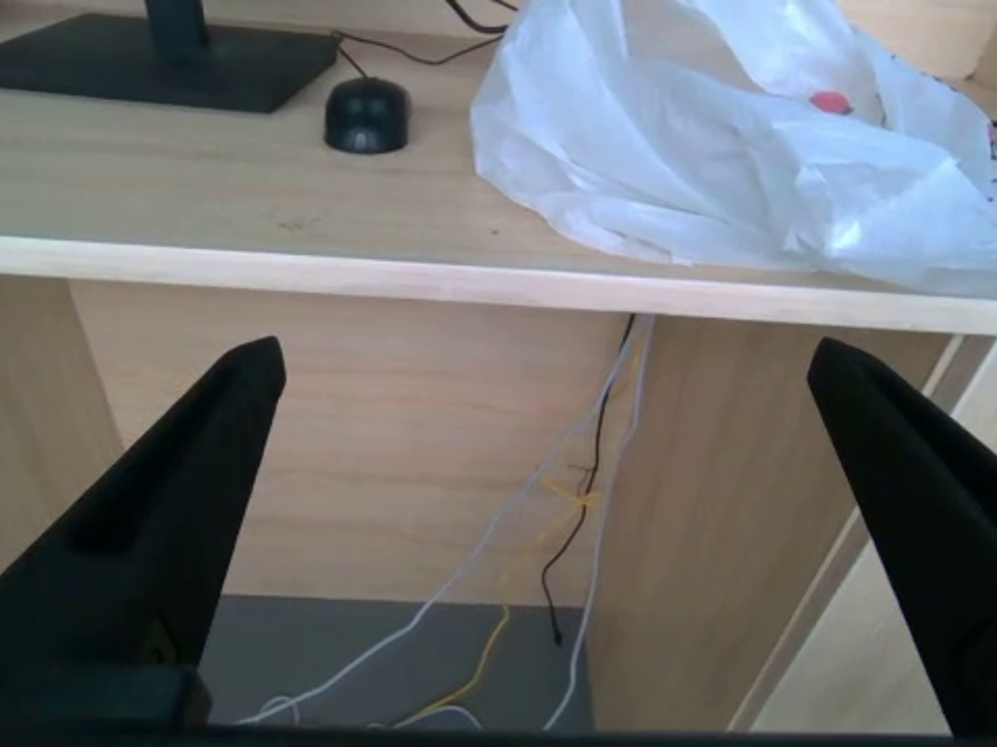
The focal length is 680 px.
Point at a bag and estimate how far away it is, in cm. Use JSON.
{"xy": [750, 135], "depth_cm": 24.3}
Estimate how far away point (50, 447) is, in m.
0.798
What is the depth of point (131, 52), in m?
0.491
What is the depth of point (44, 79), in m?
0.443
